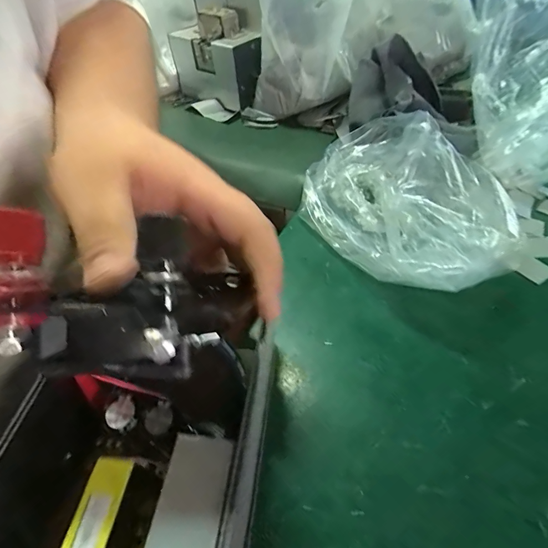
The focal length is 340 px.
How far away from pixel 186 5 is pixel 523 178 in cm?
53.7

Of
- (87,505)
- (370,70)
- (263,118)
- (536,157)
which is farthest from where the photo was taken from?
(263,118)

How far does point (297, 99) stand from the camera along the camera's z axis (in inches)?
15.74

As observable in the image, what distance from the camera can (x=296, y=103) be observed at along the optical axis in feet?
1.323

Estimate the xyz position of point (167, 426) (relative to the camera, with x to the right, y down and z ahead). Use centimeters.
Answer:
(-4.8, 6.9, 15.2)

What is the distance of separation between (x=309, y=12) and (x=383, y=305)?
315 millimetres

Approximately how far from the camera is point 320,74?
0.399 meters

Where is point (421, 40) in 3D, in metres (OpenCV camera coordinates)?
(0.206, -0.326, 0.470)

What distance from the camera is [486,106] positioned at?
320 millimetres

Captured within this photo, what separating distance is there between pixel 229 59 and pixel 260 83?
48 mm

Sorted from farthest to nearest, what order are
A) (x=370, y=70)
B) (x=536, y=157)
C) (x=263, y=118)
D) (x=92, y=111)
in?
(x=263, y=118), (x=370, y=70), (x=536, y=157), (x=92, y=111)

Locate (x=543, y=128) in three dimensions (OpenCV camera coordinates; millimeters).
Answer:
(229, -123, 287)

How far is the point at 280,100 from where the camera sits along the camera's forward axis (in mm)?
407

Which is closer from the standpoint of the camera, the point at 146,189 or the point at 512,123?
the point at 146,189

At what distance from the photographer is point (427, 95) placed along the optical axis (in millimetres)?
372

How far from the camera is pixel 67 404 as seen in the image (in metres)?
0.179

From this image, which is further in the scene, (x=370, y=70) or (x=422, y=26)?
(x=422, y=26)

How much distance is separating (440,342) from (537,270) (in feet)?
0.349

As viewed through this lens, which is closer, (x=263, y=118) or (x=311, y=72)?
(x=311, y=72)

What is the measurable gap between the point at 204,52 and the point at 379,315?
1.306 ft

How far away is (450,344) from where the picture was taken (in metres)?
0.219

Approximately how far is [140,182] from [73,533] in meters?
0.136

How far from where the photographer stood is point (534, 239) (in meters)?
0.271
